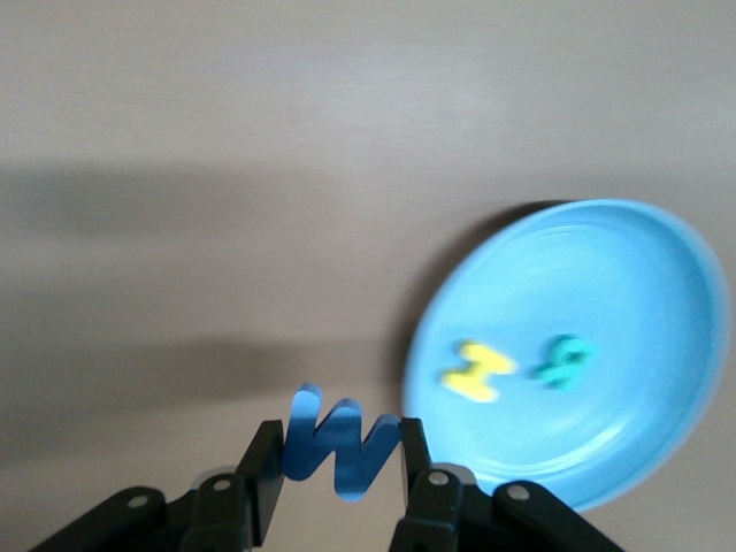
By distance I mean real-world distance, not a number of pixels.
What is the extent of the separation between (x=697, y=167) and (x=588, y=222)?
0.086 metres

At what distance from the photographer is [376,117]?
0.215 m

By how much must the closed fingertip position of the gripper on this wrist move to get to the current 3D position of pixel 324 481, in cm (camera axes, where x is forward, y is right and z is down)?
(9.7, -1.6, 6.0)

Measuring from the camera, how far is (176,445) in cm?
23.6

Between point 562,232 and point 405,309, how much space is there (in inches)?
3.78

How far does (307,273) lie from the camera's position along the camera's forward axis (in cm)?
22.7

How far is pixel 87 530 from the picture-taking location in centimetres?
9.6

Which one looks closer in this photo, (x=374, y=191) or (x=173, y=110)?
(x=173, y=110)

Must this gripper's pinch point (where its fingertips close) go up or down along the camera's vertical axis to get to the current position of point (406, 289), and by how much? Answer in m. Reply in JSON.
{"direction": "up", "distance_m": 0.054}

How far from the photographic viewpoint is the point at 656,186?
10.19 inches

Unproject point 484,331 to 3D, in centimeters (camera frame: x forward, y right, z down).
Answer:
(25.3, 6.5, 3.1)

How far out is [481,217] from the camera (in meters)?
0.240

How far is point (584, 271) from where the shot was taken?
25.7cm

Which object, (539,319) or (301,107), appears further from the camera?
(539,319)

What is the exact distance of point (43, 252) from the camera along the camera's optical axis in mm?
199

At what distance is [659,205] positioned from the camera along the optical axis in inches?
10.35

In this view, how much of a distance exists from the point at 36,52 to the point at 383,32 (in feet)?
0.481

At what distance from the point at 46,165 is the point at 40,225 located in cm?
2.7

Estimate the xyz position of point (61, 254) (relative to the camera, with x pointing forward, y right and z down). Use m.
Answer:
(0.201, -0.141, -0.011)

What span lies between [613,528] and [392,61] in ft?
1.152

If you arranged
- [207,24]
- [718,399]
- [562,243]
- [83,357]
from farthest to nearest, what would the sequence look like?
[718,399]
[562,243]
[83,357]
[207,24]

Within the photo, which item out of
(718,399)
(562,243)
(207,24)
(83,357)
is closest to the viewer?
(207,24)

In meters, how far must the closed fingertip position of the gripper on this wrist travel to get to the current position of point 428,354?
0.090

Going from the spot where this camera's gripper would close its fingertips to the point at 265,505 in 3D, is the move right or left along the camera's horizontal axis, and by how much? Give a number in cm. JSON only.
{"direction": "left", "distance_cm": 2.0}

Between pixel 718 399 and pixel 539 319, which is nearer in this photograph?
pixel 539 319

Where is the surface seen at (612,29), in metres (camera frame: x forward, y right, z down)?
(0.229, 0.126, -0.129)

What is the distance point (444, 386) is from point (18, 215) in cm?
22.5
